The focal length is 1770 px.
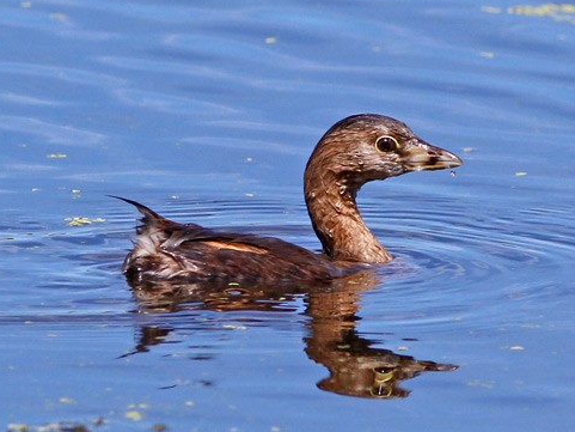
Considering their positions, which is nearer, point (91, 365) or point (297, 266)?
point (91, 365)

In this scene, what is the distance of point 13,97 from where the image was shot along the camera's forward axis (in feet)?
49.3

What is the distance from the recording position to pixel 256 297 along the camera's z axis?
33.4 feet

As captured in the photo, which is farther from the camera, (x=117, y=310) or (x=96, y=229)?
(x=96, y=229)

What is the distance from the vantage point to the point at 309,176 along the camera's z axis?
38.6ft

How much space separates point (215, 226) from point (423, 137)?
2859 mm

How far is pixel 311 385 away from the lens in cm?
830

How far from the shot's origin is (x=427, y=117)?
48.7 feet

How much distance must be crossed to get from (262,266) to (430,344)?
1658 mm

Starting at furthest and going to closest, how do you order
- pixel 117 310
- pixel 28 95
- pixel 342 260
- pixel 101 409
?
pixel 28 95 → pixel 342 260 → pixel 117 310 → pixel 101 409

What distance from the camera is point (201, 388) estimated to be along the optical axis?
8.12 m

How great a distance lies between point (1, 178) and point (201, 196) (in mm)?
1481

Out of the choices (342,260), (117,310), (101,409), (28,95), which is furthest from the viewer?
(28,95)

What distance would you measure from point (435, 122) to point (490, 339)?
568 cm

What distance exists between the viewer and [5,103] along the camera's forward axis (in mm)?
14863

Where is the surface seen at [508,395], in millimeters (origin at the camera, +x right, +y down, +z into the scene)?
(1031, 836, 8258)

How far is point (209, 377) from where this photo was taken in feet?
27.3

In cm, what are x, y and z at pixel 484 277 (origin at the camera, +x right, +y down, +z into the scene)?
(120, 37, 1078)

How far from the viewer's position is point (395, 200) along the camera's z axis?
43.6ft

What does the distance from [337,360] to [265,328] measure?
0.62 metres

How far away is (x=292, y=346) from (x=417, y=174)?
17.3 feet

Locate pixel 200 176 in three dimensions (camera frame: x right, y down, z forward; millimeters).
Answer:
(-656, -297, 13308)
